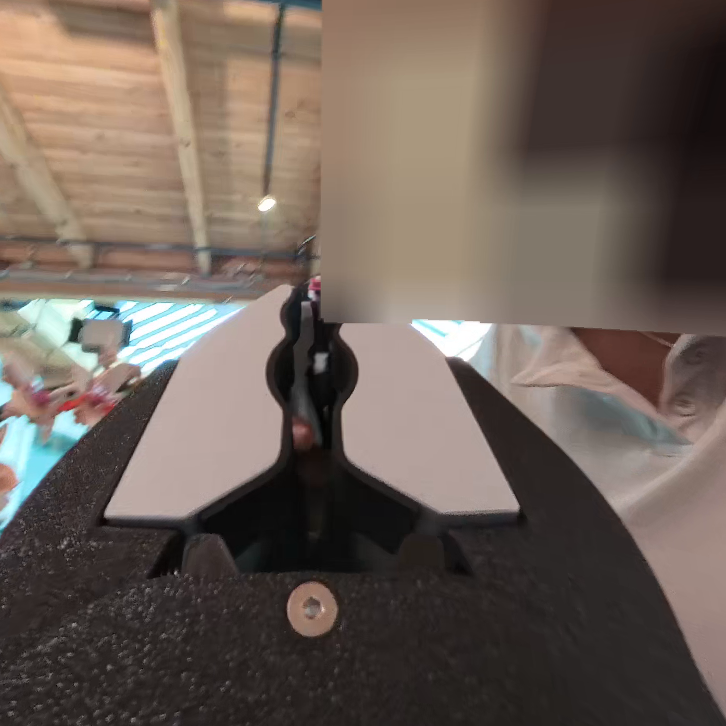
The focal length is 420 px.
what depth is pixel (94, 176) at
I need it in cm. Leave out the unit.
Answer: 319.1
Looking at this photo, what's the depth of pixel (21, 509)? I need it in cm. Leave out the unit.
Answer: 6.2
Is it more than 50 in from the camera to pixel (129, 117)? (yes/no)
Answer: yes
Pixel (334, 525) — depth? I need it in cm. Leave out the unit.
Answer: 17.6
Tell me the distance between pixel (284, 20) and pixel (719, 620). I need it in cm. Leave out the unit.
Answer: 294.7
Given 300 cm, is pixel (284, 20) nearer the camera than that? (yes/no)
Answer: yes
